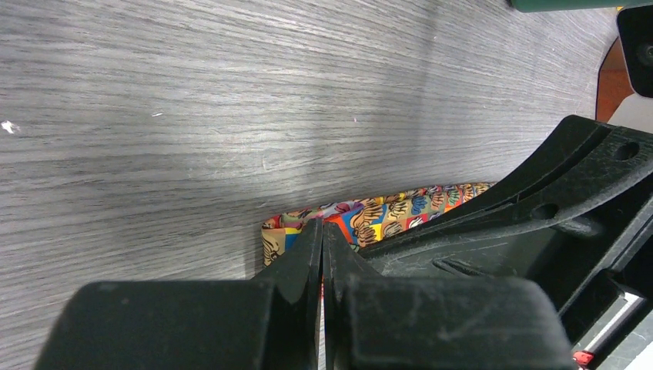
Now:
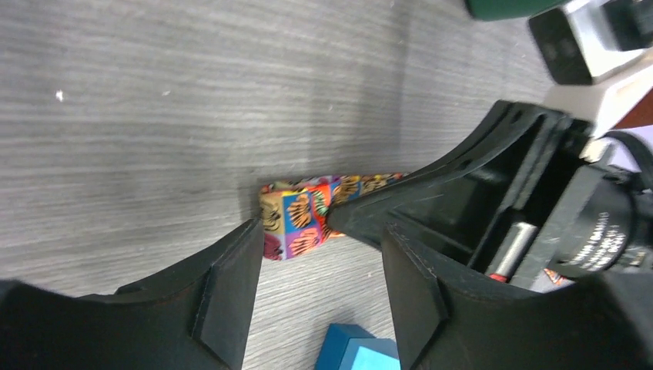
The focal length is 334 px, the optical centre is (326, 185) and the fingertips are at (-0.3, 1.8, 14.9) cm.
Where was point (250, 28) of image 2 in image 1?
[265, 25]
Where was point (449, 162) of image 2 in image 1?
[512, 198]
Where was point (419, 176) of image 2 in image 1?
[476, 218]
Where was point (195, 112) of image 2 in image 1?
[197, 136]
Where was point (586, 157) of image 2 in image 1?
out of view
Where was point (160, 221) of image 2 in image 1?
[152, 273]
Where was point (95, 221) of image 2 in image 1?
[67, 284]
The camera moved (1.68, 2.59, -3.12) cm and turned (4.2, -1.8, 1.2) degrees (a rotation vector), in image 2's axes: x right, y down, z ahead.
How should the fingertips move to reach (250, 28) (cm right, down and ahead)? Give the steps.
In image 1: (265, 25)
Lens distortion: small
With the camera's turn undone = (265, 25) rotated by (-4.2, 1.8, -1.2) degrees = (275, 56)
Parallax in y = 56 - 28 = 28 px
Pixels from centre = 56 - 185 = -129 px
Depth = (focal length * move down - pixels from centre * move ahead) / parallax = (334 * 2.59 - (-129) * (-3.12)) / 28 = (865.06 - 402.48) / 28 = 462.58 / 28 = 16.5 cm
Right of the camera = (x - centre x) * depth / focal length = (250 - 326) * 16.5 / 334 = -3.8 cm
Down from the camera = (y - centre y) * depth / focal length = (28 - 185) * 16.5 / 334 = -7.8 cm
From the fingertips = (right, down, depth) - fingertips = (-3.8, -7.8, 16.5) - (-0.3, 1.8, 14.9) = (-3.5, -9.6, 1.6) cm
Is that point where the fingertips would close? no
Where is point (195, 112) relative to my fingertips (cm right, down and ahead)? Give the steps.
In image 1: (197, 136)
Lens distortion: small
With the camera's turn undone = (197, 136) rotated by (-4.2, 1.8, -1.2) degrees = (209, 164)
Parallax in y = 164 - 112 = 52 px
Pixels from centre = 164 - 185 = -21 px
Depth = (focal length * move down - pixels from centre * move ahead) / parallax = (334 * 2.59 - (-21) * (-3.12)) / 52 = (865.06 - 65.52) / 52 = 799.54 / 52 = 15.4 cm
Right of the camera = (x - centre x) * depth / focal length = (195 - 326) * 15.4 / 334 = -6.0 cm
Down from the camera = (y - centre y) * depth / focal length = (112 - 185) * 15.4 / 334 = -3.4 cm
From the fingertips = (right, down, depth) - fingertips = (-6.0, -3.4, 15.4) - (-0.3, 1.8, 14.9) = (-5.7, -5.2, 0.5) cm
Is that point where the fingertips would close? no
